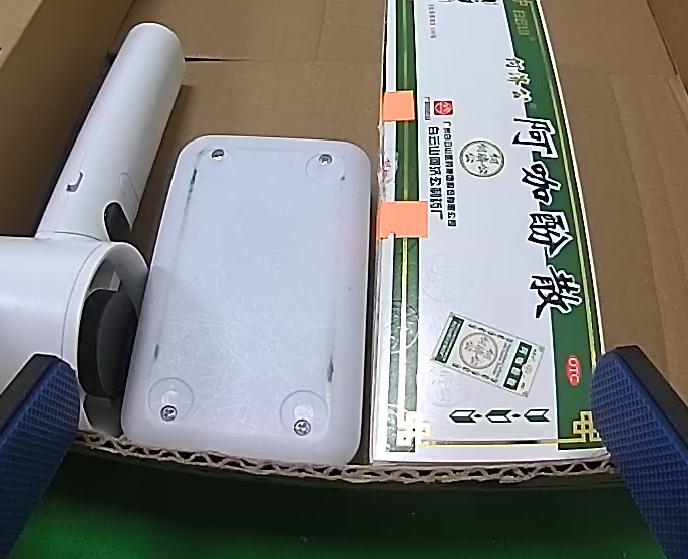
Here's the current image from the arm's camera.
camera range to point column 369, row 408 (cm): 16.4
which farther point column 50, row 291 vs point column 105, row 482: point column 105, row 482
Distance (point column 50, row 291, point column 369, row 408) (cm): 8.7
